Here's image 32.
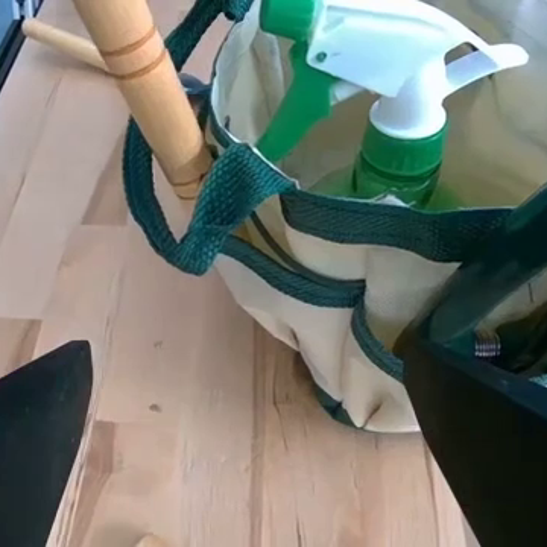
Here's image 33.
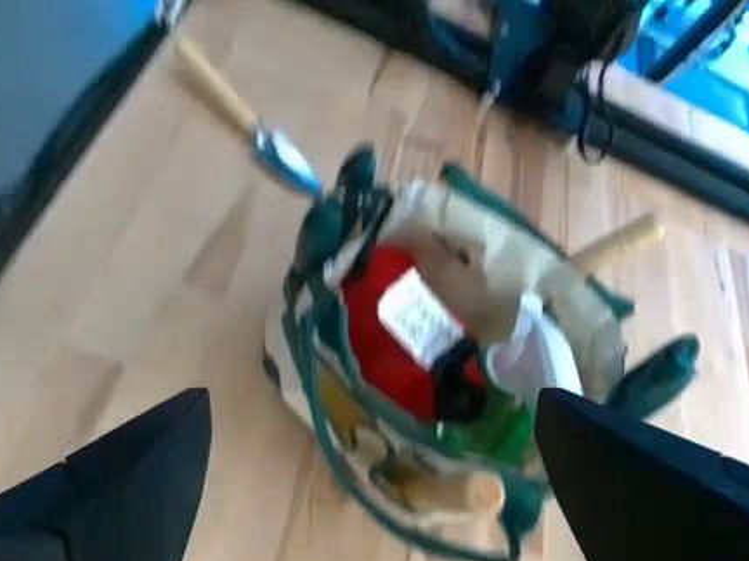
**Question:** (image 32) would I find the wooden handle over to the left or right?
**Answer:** Left

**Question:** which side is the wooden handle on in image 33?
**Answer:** Left

